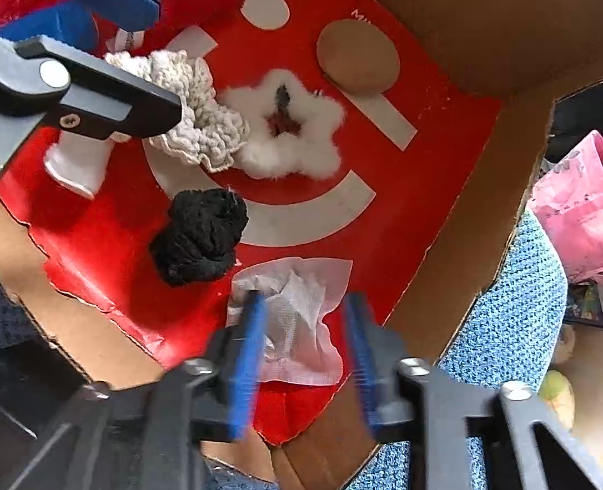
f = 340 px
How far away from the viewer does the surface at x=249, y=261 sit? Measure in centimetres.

approximately 15.7 cm

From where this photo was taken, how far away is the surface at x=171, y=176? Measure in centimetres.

approximately 14.6 cm

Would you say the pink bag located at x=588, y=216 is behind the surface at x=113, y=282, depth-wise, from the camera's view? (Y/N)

Y

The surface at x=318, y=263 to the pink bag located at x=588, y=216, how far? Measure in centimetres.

approximately 64.2 cm

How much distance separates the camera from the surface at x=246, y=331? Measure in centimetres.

approximately 9.8 cm

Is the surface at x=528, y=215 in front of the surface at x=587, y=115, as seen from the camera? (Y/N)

Y

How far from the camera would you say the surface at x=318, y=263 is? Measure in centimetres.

approximately 15.6 cm

